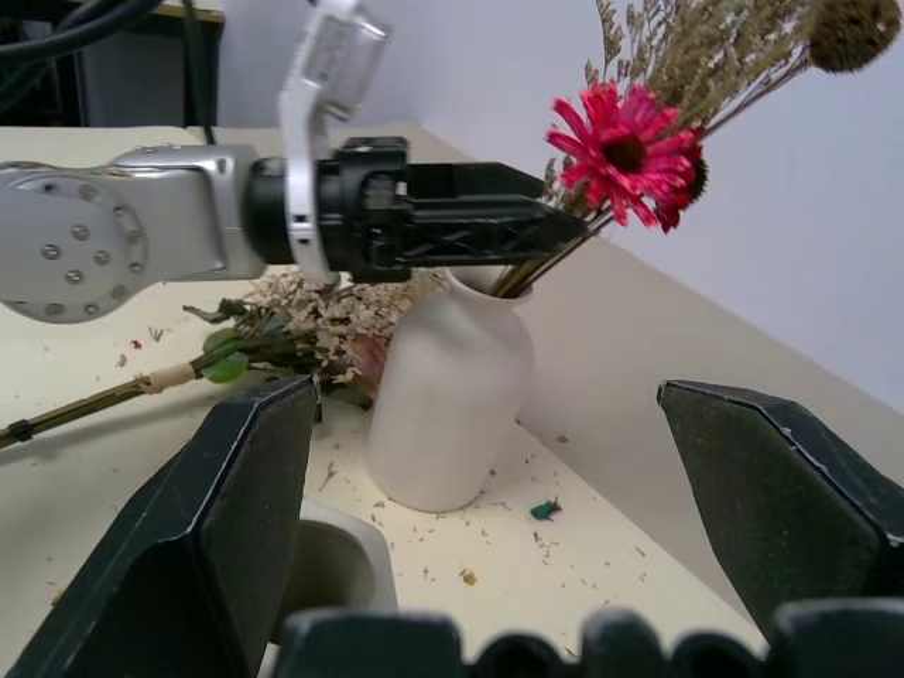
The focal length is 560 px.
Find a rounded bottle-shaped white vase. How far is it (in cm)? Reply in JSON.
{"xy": [459, 363], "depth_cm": 26.7}
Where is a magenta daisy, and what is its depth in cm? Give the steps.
Pixel: (629, 161)
Edge pixels: (554, 105), (687, 191)
Size in pixels = √((687 - 554)² + (191 - 105)²) = 158 px
True size ≈ 6.3 cm
Distance = focal length · true size / size in pixels = 560 · 6.3 / 158 = 22.3 cm
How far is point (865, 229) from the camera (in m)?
0.554
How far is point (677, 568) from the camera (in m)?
0.338
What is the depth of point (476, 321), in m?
0.266
